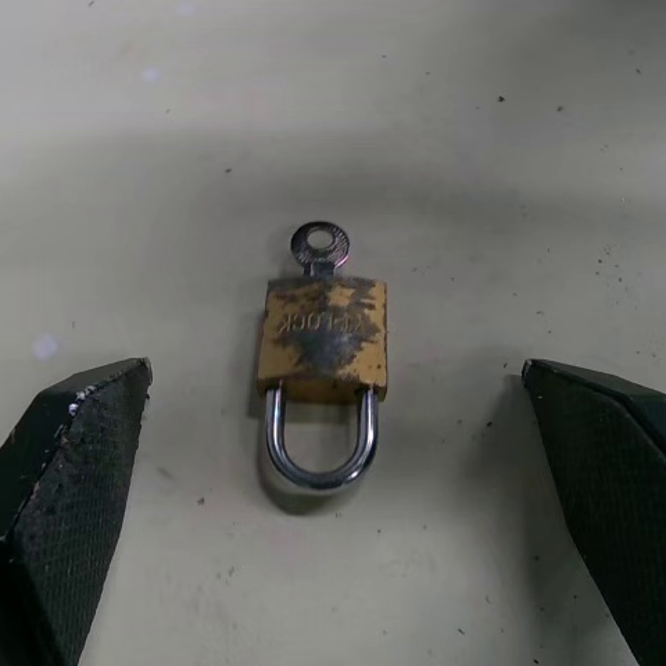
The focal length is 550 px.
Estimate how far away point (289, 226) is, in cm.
12.2
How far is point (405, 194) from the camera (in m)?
0.124
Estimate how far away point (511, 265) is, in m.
0.115
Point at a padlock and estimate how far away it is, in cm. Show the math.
Location: (322, 346)
Edges: (258, 357), (386, 357)
Apparent size = 386 − 258 = 128 px
Physical size ≈ 2.2 cm
Depth = focal length × physical size / apparent size = 550 × 2.2 / 128 = 9.5 cm
